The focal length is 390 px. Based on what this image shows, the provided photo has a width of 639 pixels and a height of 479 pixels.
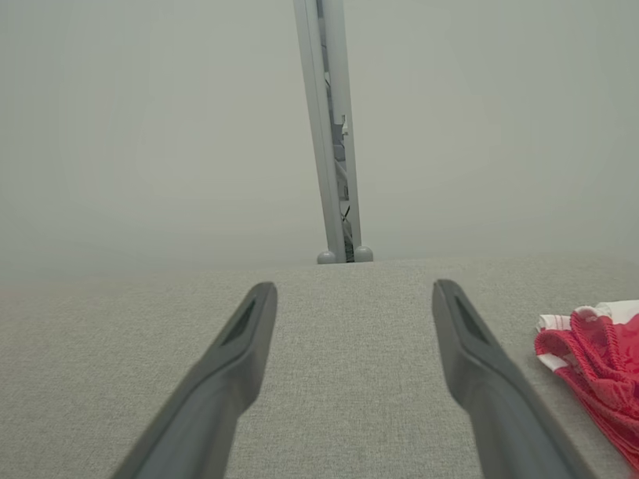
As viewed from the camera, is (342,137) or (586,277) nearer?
(586,277)

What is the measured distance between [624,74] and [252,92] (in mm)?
628

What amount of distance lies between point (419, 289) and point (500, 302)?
8.4 cm

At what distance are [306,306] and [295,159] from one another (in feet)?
1.285

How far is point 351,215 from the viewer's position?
2.568 ft

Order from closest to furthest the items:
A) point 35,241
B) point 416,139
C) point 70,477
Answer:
point 70,477 < point 416,139 < point 35,241

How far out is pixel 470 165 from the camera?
2.324 feet

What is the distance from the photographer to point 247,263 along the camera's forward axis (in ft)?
2.739

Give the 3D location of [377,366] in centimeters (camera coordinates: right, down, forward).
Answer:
(4.7, 10.4, 30.8)

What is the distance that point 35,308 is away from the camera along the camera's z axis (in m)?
0.483

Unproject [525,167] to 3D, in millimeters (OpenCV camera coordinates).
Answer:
(382, -135, 697)

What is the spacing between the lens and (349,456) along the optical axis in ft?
0.791

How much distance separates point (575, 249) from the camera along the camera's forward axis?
0.756m

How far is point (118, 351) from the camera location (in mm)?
370

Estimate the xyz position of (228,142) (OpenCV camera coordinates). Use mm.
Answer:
(-164, -176, 728)

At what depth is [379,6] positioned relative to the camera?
0.618m

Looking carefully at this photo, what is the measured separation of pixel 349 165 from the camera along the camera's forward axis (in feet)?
2.421

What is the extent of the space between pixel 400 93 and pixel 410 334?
475 millimetres

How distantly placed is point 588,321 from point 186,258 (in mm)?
747

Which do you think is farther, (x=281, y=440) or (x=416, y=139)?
(x=416, y=139)

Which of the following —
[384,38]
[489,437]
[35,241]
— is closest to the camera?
[489,437]

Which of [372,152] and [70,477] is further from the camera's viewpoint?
[372,152]

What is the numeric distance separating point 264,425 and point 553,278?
0.339 m
